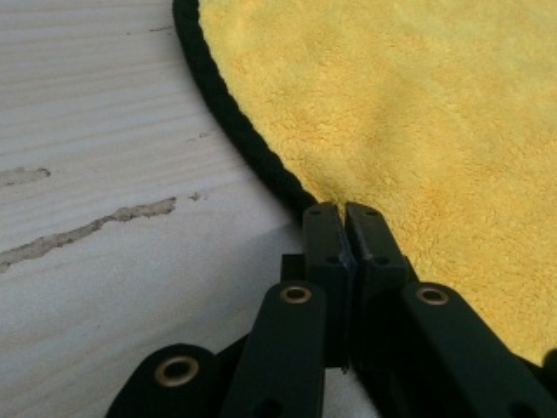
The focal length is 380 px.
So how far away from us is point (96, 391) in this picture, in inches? 3.6 in
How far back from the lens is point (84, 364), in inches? 3.7 in
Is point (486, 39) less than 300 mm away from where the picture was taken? yes
